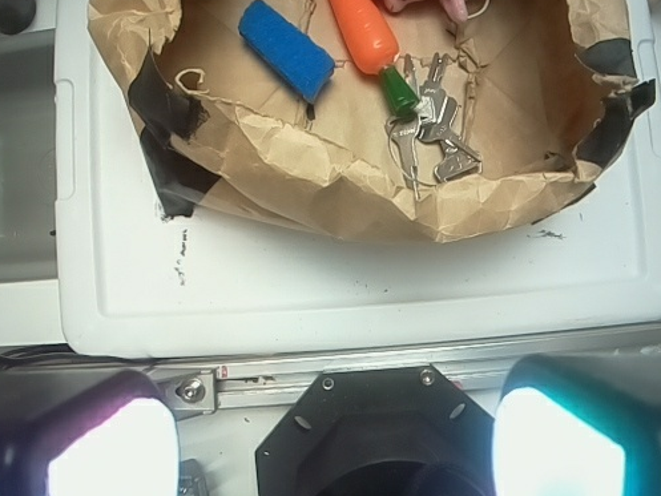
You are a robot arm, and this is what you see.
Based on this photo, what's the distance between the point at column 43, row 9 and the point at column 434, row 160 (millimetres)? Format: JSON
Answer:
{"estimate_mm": 306}
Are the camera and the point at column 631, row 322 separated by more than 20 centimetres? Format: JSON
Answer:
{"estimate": true}
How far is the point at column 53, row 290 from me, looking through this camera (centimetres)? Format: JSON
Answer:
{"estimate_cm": 29.2}
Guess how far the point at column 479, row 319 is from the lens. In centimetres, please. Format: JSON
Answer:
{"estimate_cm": 28.8}
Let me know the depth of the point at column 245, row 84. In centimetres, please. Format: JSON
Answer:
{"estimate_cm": 29.3}
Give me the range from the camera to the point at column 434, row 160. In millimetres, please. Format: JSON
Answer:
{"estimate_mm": 291}
